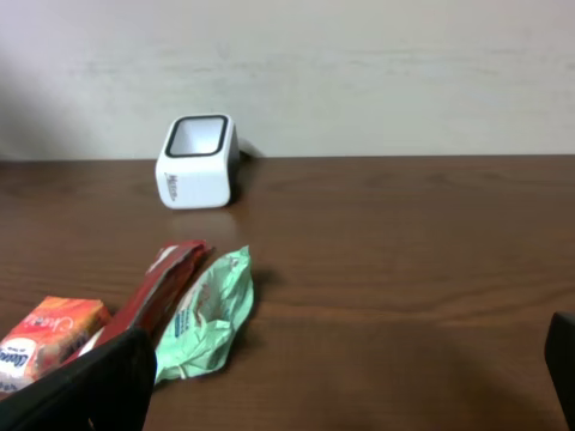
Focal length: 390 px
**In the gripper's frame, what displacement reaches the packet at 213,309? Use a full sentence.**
The hand-frame displacement from the fingertips to the packet at 213,309 is 0.096 m to the left, 0.113 m down and 0.160 m forward.

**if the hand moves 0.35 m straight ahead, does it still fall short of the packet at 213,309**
No.

